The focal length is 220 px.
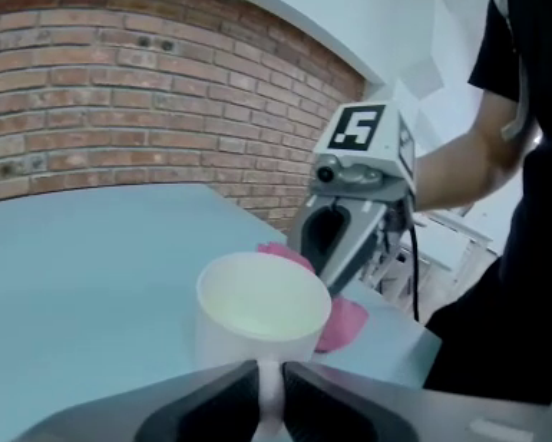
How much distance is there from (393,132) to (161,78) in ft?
2.24

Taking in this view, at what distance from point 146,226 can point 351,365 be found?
39.6cm

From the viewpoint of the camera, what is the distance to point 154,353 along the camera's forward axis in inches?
5.83

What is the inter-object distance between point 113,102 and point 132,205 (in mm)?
329

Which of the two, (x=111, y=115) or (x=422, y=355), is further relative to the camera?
(x=111, y=115)

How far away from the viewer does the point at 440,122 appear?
1764 mm

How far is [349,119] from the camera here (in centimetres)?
20.6

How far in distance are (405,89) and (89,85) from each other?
4.631 feet

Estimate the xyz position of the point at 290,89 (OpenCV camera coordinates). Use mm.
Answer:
(63, -549, 856)

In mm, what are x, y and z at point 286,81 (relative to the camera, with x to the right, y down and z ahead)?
(45, -571, 827)

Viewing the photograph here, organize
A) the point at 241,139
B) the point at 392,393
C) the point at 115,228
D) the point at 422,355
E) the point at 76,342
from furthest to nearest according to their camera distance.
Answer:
the point at 241,139 → the point at 115,228 → the point at 422,355 → the point at 76,342 → the point at 392,393

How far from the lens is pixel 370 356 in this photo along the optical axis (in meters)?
0.19

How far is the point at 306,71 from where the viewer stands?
0.86 meters

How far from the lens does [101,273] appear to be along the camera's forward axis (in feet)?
0.73

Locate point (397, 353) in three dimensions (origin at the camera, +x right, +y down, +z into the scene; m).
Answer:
(0.139, 0.143, 0.197)

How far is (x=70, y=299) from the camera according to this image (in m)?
0.17

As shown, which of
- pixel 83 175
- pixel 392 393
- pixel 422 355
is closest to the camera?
pixel 392 393

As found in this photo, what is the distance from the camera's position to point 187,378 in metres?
0.07

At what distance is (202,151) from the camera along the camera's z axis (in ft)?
2.38

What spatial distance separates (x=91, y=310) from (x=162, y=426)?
20.7cm

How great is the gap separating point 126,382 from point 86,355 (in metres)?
0.05

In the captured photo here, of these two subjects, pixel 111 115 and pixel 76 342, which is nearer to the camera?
pixel 76 342

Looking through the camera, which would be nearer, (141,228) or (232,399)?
(232,399)
